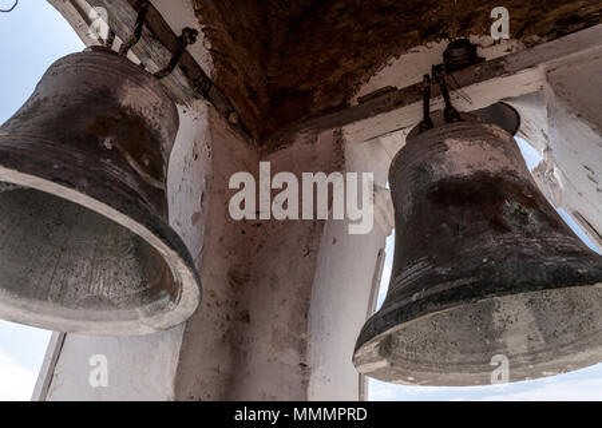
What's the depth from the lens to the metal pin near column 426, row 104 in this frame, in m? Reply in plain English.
The depth of the metal pin near column 426, row 104 is 2.431 meters.
